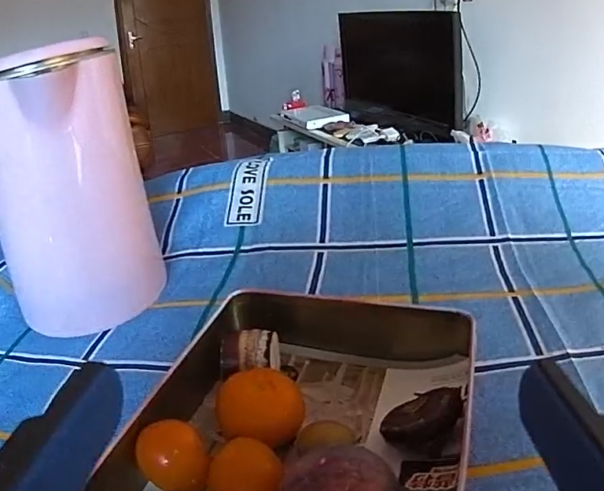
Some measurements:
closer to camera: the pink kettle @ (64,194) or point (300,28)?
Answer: It looks like the pink kettle @ (64,194) is nearer.
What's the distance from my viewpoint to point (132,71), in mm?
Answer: Approximately 3924 mm.
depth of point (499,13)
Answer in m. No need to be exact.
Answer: Looks like 1.46 m.
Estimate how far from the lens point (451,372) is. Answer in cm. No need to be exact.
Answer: About 27 cm.
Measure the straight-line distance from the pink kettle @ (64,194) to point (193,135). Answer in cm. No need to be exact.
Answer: They're about 403 cm apart.
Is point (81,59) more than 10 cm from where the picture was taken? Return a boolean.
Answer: True
